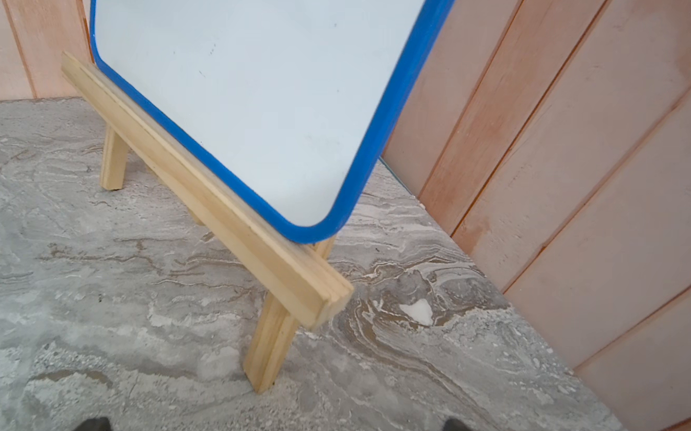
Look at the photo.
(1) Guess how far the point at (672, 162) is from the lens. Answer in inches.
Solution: Around 10.1in.
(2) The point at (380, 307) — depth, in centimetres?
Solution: Around 23.8cm.
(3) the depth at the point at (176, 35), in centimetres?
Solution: Around 15.7cm.
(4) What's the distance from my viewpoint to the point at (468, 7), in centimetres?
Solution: Around 34.8cm.
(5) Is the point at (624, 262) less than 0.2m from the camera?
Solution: No.
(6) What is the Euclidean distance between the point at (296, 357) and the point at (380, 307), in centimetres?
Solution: Around 6.9cm.
